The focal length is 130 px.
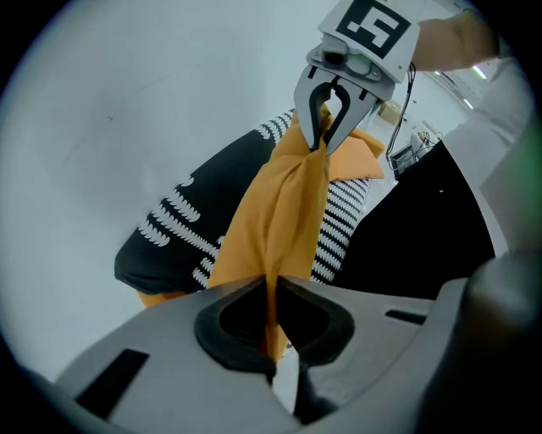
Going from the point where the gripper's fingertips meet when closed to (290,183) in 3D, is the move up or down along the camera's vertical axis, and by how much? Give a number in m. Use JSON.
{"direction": "up", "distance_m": 0.091}

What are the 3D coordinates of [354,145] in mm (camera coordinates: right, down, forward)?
(592, -487, 716)

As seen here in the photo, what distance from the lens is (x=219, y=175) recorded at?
444mm

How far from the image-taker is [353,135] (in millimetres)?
807

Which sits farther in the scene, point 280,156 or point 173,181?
point 173,181

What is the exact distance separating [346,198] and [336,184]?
0.112 metres

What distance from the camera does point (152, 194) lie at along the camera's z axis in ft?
1.001

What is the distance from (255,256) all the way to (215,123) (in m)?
0.445

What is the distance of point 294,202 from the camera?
133 mm

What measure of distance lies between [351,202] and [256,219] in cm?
76.1

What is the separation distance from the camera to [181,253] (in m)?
0.421

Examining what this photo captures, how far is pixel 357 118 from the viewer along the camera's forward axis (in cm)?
10.5

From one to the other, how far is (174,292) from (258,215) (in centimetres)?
54.6

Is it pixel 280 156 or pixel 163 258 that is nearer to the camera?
pixel 280 156

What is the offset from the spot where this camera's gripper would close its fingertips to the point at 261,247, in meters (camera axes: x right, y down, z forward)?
(-0.015, -0.022, 0.014)

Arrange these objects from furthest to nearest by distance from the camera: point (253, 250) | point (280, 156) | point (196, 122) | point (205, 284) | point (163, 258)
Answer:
point (205, 284) → point (163, 258) → point (196, 122) → point (280, 156) → point (253, 250)

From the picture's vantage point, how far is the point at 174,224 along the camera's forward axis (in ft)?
1.204

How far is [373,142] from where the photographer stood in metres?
0.768

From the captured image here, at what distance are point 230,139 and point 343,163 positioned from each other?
0.634 meters

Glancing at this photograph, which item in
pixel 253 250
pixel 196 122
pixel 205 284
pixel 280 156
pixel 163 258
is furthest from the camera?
pixel 205 284

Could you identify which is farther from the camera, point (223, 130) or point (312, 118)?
point (223, 130)

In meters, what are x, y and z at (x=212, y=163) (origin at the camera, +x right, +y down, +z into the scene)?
(-0.198, -0.189, 0.418)

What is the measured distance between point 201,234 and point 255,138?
0.459 m

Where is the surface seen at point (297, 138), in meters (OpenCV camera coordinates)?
(0.044, -0.116, 0.172)

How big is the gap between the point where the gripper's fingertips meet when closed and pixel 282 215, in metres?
0.057

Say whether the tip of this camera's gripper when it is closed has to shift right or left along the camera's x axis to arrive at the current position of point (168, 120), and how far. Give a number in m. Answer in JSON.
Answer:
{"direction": "left", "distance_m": 0.268}

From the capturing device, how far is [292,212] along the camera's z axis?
0.426ft
